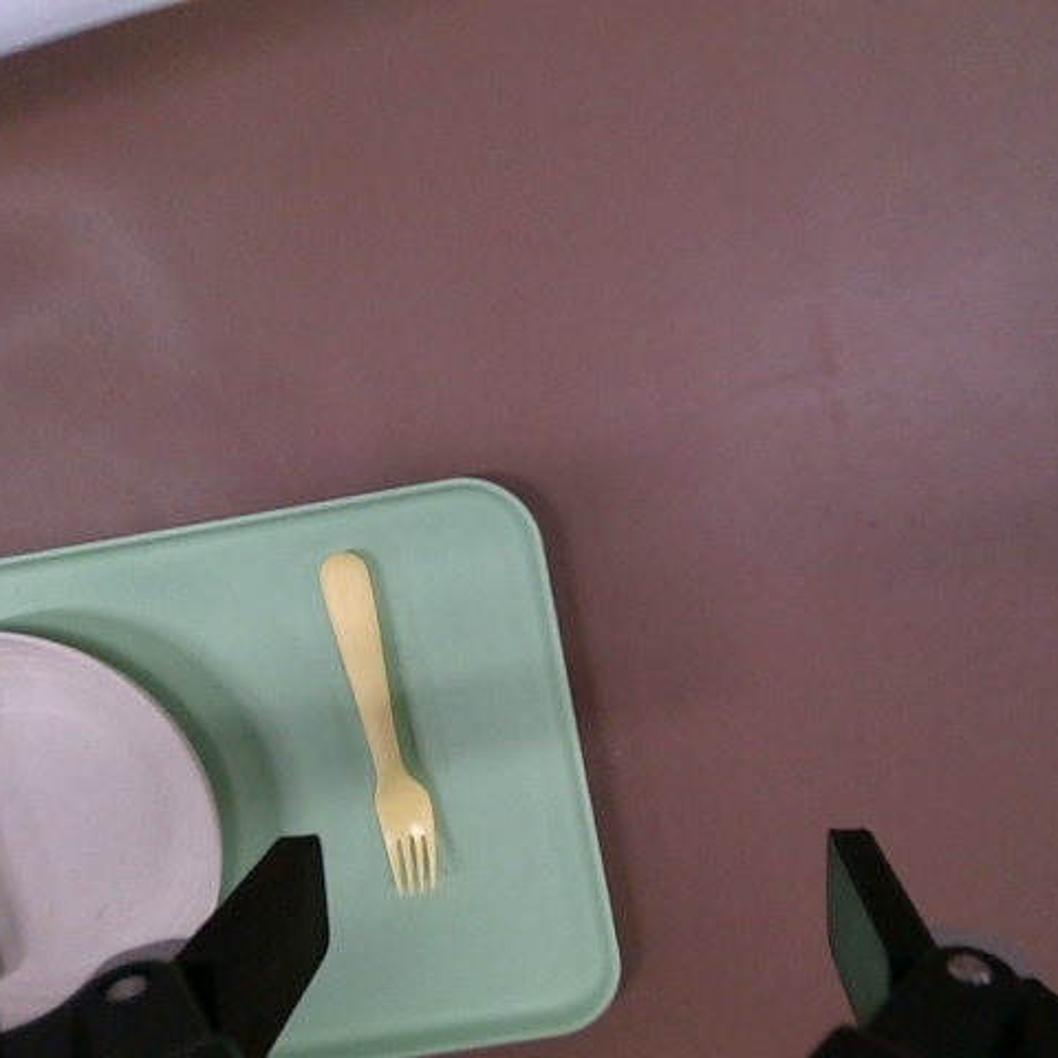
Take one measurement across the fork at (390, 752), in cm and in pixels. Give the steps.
Actual size ≈ 16.4 cm
Edge pixels: (340, 552), (425, 892)
Size in the image = √((425 − 340)² + (892 − 552)²) = 350 px
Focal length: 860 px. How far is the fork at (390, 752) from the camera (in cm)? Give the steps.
Distance = focal length × actual size ÷ size in the image = 860 × 16.4 ÷ 350 = 40.3 cm
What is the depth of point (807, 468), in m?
0.38
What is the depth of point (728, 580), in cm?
38.3
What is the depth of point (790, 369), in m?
0.37
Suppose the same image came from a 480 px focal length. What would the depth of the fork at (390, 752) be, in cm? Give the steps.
Distance = focal length × actual size ÷ size in the image = 480 × 16.4 ÷ 350 = 22.5 cm
